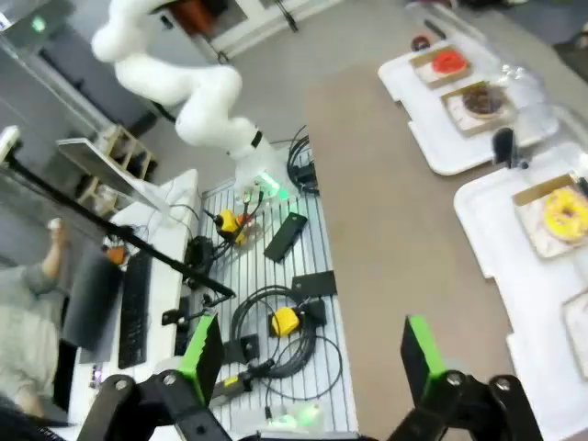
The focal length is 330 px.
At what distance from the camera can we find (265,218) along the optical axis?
101.6 centimetres

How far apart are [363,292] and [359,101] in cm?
54.0

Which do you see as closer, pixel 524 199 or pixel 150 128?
pixel 524 199

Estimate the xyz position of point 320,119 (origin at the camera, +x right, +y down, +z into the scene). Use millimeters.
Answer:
(71, -303, 901)

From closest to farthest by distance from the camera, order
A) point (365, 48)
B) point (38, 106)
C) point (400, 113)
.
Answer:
point (400, 113) → point (365, 48) → point (38, 106)

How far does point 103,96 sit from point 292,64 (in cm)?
271.4

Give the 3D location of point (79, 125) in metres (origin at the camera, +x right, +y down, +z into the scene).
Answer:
(-2.648, -1.265, 3.372)

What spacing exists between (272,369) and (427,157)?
1.888 feet

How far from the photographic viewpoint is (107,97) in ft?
12.567

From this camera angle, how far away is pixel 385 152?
719 millimetres

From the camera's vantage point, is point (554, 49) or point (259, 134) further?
point (554, 49)

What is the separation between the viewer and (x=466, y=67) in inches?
27.12

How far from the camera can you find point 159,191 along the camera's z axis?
118.5 cm

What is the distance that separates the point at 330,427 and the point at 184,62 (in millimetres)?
4175

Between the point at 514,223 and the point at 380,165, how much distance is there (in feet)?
1.045

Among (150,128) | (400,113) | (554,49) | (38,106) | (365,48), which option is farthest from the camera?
(150,128)

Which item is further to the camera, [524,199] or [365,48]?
[365,48]

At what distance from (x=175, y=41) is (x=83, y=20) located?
4.098 ft

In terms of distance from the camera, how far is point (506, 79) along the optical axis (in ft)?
1.409

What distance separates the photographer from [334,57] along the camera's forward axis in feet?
8.870

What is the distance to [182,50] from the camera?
3.510 metres

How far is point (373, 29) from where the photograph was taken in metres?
2.658

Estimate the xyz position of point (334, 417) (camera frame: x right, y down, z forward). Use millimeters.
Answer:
(83, 392, 613)
